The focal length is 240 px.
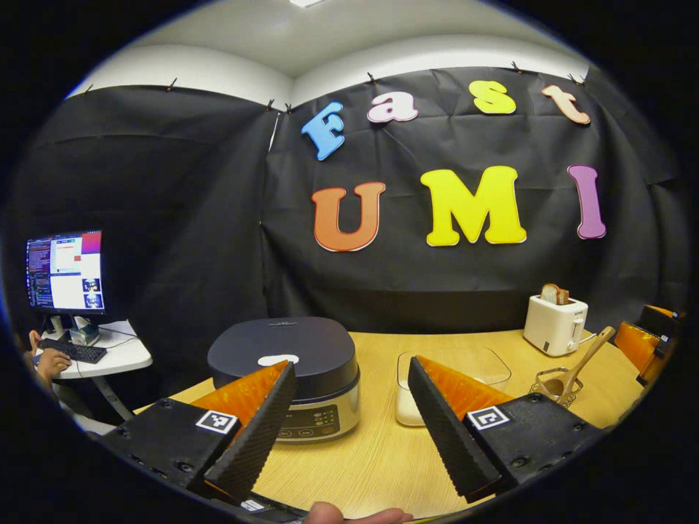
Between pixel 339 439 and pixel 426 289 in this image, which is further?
pixel 426 289

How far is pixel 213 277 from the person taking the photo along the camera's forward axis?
835mm

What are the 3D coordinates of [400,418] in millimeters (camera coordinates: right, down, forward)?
(78, 275, 274)

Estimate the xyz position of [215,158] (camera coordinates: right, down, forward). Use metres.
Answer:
(-0.596, -0.521, 0.803)

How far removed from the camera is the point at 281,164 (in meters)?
0.976

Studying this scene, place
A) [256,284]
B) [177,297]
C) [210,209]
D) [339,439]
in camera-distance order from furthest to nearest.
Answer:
1. [256,284]
2. [210,209]
3. [177,297]
4. [339,439]

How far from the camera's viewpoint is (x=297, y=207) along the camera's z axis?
93.0 centimetres

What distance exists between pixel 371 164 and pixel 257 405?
0.871 m

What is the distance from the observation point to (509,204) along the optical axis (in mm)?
555

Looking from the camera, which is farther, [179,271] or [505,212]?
[179,271]

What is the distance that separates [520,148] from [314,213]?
818mm

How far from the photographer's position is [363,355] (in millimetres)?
596

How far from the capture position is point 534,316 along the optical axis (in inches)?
18.99

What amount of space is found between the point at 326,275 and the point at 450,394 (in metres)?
0.758

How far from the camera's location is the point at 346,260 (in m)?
0.818

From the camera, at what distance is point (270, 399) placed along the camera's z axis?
0.094 metres

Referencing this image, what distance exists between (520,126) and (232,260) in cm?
125.8

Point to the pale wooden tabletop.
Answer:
[371, 458]

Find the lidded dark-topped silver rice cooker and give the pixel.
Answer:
[320, 361]
